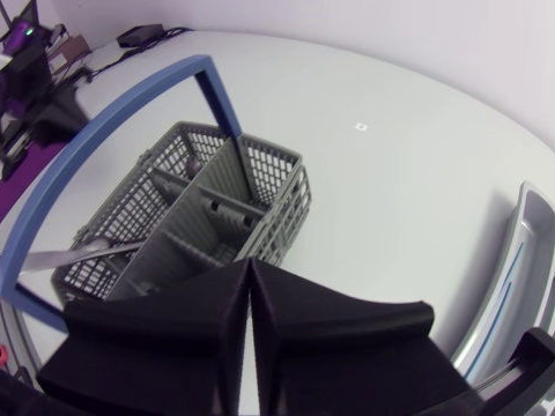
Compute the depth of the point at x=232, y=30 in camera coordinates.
70.2 centimetres

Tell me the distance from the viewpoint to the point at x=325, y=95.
45.0 centimetres

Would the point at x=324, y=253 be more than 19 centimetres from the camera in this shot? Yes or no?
yes

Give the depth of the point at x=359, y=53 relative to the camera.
55.5 centimetres

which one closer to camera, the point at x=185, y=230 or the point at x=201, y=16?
the point at x=185, y=230

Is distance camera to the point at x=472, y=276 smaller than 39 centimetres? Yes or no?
yes

